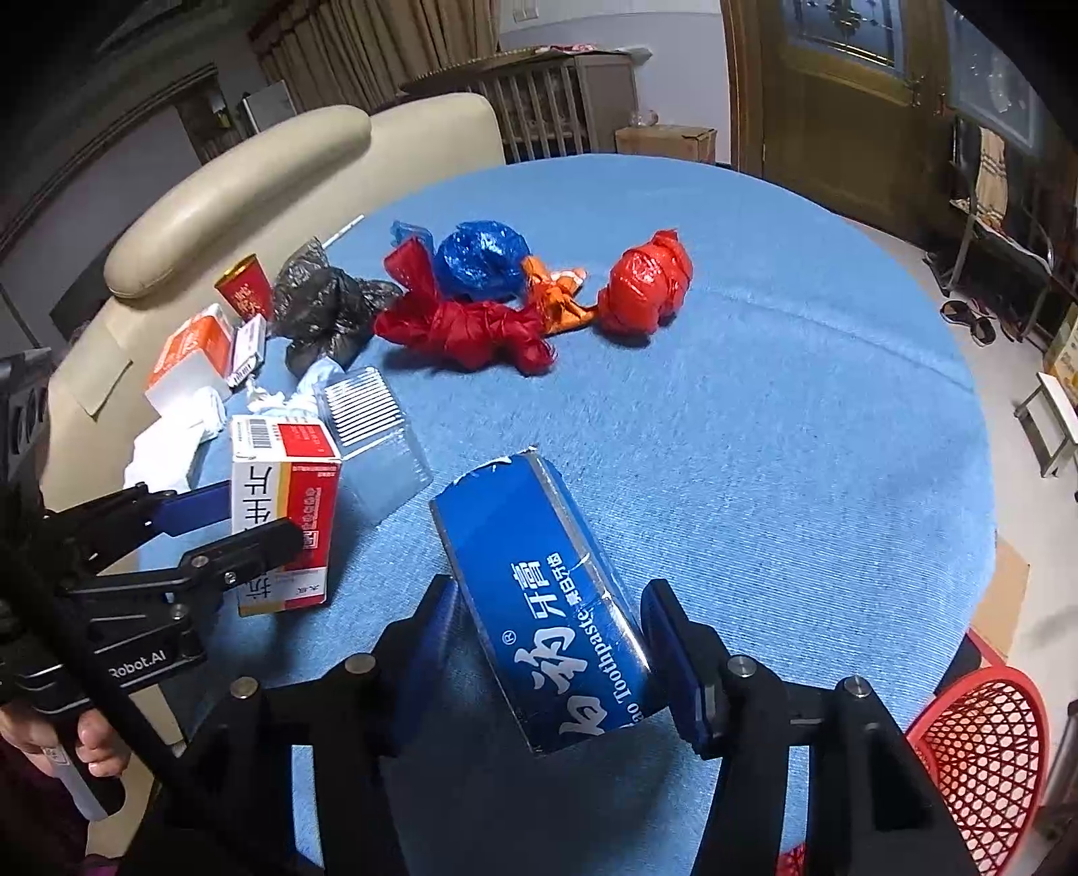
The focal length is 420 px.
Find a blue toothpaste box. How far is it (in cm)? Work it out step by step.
Position in the image: (546, 593)
Opposite edges: (476, 628), (615, 572)
Size in the image = sqrt((615 - 476)^2 + (628 - 572)^2) = 150 px
Actual size ≈ 4.2 cm
Depth = focal length * actual size / size in the image = 420 * 4.2 / 150 = 11.8 cm
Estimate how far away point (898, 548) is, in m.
0.14
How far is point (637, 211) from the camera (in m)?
0.37
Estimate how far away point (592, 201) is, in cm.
40.0
